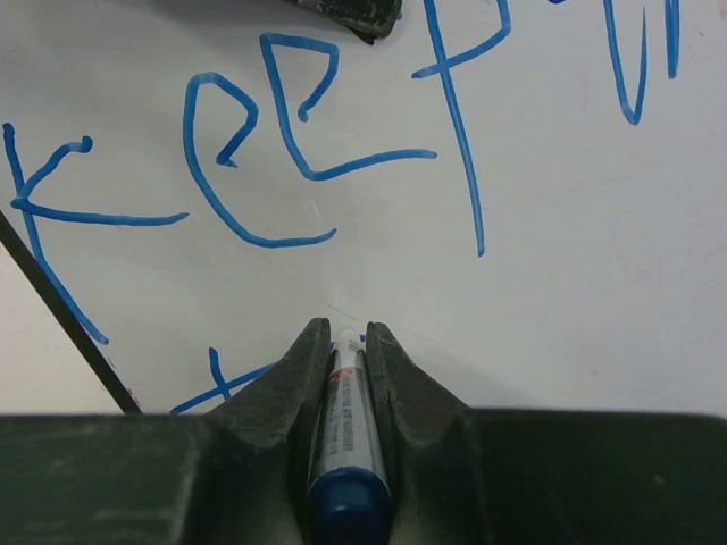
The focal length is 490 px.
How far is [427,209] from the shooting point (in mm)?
178

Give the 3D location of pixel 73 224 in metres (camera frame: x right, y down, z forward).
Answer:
(-0.097, -0.016, 0.162)

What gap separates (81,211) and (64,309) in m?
0.036

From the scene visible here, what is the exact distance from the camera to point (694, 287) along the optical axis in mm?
203

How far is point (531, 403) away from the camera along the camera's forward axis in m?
0.211

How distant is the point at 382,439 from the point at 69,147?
0.141 m

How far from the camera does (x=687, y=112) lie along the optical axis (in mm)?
179

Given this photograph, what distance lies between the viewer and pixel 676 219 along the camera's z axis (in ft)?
0.630

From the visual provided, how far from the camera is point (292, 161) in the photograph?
6.54 inches

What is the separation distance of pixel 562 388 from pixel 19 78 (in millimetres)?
227

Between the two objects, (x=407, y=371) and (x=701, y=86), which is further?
(x=701, y=86)

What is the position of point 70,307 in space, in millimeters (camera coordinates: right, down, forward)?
(-103, 12, 171)

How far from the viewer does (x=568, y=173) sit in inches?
7.11

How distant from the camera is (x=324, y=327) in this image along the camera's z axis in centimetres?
13.9

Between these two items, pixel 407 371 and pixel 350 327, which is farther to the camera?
pixel 350 327

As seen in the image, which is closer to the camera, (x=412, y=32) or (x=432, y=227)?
(x=412, y=32)

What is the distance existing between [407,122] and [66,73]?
10.8 centimetres

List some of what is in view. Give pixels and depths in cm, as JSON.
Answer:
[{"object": "blue-capped marker pen", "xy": [348, 397], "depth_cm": 10.1}, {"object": "board", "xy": [619, 251], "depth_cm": 19.3}]
